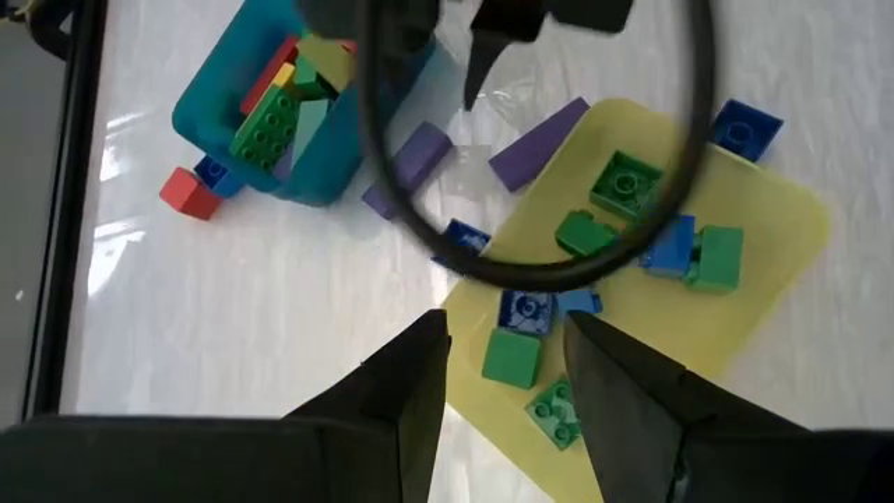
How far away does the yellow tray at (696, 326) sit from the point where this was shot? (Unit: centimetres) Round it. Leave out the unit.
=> 27
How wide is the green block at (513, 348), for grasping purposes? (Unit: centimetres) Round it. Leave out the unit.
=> 3
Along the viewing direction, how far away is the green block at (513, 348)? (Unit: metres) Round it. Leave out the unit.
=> 0.26
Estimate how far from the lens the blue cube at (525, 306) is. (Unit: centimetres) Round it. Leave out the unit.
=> 28
